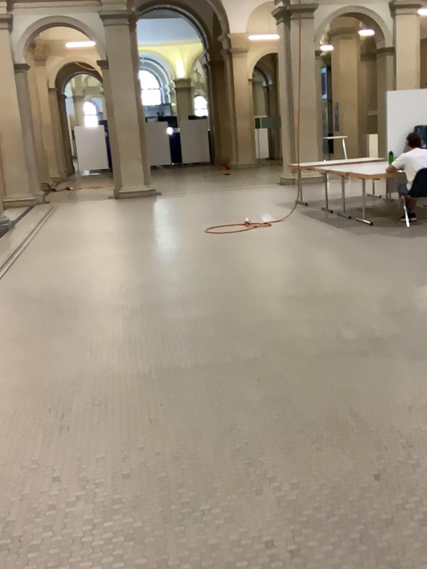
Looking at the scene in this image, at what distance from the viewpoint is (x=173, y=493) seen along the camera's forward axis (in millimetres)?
2835

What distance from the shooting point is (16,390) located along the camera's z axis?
13.6ft

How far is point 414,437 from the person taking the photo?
10.2 ft

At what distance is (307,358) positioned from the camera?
4.25 metres

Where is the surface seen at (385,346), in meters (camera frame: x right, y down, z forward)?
(1.15, 0.42, 4.35)

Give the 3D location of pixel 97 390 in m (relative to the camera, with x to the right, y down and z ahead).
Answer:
(-0.70, 0.64, 4.03)

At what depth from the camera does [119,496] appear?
9.34 feet

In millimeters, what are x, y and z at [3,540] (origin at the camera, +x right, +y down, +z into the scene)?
(-810, 993, 2626)

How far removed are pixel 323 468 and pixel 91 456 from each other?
111cm

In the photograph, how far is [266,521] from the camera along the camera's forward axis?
258 centimetres

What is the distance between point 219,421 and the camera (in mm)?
3471

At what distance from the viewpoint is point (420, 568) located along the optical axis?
223 cm

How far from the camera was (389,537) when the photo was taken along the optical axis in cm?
241
